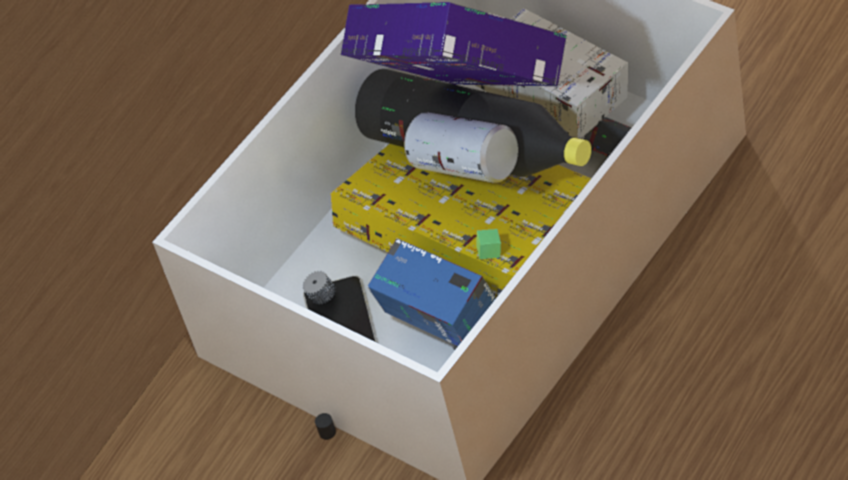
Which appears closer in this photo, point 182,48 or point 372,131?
point 372,131

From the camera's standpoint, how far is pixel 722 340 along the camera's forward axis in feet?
9.213

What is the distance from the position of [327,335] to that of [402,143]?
0.370 m

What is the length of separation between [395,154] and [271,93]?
1436mm

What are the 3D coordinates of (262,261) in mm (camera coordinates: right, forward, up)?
(-194, 2941, -26)

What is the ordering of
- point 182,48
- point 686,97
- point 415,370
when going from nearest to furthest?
1. point 415,370
2. point 686,97
3. point 182,48

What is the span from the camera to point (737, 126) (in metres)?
2.965

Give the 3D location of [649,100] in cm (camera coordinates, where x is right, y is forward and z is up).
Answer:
(28.2, 305.3, 17.4)

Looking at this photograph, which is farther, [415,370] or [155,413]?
[155,413]

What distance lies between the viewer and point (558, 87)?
9.617 feet

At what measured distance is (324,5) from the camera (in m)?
4.494

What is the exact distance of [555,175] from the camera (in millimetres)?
2928

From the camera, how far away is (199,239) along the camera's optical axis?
2.810 metres

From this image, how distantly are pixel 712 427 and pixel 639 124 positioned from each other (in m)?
0.349

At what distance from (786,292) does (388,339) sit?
46.9cm

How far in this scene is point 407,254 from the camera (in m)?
2.811

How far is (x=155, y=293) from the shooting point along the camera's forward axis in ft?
13.542
